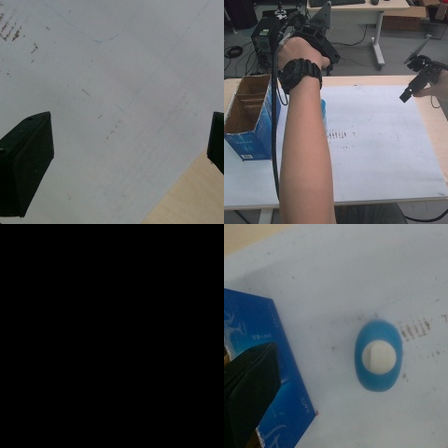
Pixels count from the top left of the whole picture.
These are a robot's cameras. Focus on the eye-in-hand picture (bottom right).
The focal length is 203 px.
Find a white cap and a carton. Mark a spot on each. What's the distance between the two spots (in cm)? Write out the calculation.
White cap: at (378, 356), depth: about 19.1 cm
Carton: at (289, 391), depth: about 34.0 cm
Offset in the image plane: about 14.8 cm
Depth offset = 34.0 - 19.1 = 14.9 cm
Distance = sqrt(offset in the image plane^2 + depth offset^2) = sqrt(14.8^2 + 14.9^2) = 21.0 cm
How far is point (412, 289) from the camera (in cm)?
36.9
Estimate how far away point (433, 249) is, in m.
0.360
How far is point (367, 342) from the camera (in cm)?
20.1
